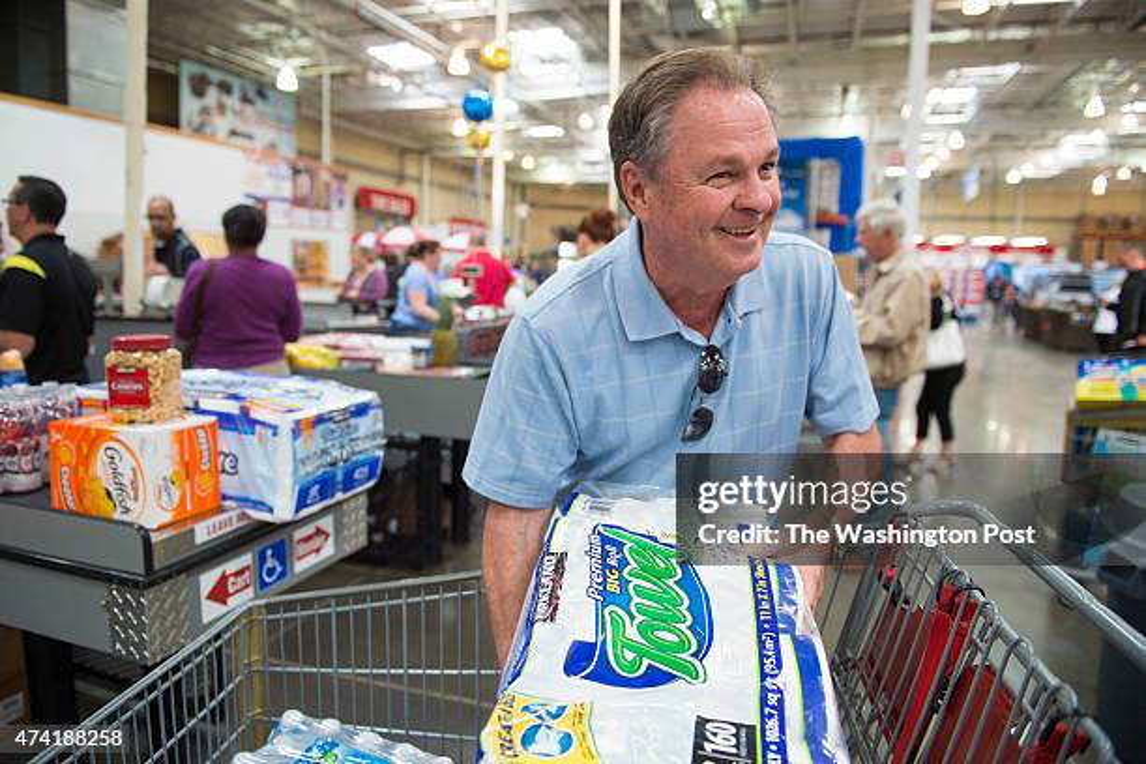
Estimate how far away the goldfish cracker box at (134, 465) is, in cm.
172.2
